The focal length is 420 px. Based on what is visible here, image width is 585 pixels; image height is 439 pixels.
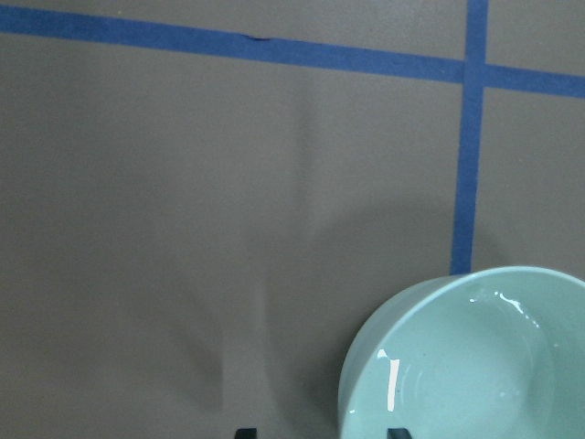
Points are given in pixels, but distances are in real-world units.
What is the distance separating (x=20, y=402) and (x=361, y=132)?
17.4 centimetres

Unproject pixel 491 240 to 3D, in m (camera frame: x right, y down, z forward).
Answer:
(0.089, 0.009, 0.190)

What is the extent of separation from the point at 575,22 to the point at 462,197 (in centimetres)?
9.6

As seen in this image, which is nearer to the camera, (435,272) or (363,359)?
(363,359)

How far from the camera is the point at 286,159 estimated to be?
175 mm

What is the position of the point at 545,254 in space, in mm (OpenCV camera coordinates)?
(116, 15, 194)

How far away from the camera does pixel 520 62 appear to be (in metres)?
0.19

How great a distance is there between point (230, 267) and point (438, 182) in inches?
3.79

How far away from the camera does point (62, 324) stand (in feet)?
0.54

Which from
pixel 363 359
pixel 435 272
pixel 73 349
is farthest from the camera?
pixel 435 272

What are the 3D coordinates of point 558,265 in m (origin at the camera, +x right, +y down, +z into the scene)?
(0.123, 0.020, 0.195)

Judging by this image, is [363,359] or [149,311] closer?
[363,359]

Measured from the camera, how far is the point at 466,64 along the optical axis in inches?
7.25

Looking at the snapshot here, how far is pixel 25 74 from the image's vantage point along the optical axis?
16.0cm

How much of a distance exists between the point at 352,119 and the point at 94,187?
10.7 centimetres

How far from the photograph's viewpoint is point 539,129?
191 mm

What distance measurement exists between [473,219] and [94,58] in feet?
0.56

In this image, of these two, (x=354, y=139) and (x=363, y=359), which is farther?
(x=354, y=139)

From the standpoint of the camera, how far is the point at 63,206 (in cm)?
16.4

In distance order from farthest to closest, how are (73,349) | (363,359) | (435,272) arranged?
(435,272) → (73,349) → (363,359)

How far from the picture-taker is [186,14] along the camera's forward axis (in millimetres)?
166

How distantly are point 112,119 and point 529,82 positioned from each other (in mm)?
179

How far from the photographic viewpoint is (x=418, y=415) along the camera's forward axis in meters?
0.18
